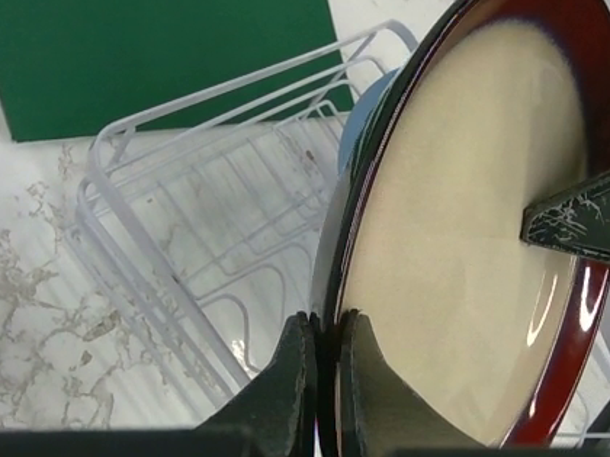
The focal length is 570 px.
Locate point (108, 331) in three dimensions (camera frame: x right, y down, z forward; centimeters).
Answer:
(-11.6, 6.1, 34.1)

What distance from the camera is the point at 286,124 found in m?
0.502

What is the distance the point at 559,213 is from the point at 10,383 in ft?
0.914

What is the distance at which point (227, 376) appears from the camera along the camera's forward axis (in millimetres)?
379

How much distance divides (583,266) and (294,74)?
0.326 m

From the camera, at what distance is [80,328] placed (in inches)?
13.09

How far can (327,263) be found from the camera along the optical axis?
0.418 ft

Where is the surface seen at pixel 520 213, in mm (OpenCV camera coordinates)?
(85, -6, 219)

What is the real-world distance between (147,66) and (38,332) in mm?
197

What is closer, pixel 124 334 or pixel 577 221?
pixel 577 221

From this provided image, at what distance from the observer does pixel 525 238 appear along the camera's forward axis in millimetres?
212

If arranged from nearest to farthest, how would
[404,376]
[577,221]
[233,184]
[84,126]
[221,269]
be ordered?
[404,376]
[577,221]
[84,126]
[221,269]
[233,184]

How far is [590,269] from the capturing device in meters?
0.261

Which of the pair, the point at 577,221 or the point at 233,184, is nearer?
the point at 577,221

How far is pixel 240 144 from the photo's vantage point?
0.460 metres

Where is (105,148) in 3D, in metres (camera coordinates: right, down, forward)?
(-0.131, -0.052, 0.385)

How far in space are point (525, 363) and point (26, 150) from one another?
0.305 meters

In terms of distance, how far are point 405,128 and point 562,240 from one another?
85mm

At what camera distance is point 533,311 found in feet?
0.797

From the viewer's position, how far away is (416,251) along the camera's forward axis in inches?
6.69

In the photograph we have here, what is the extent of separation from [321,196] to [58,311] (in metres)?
0.239

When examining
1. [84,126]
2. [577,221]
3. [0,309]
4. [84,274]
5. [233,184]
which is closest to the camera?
[577,221]

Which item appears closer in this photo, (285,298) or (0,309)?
(0,309)
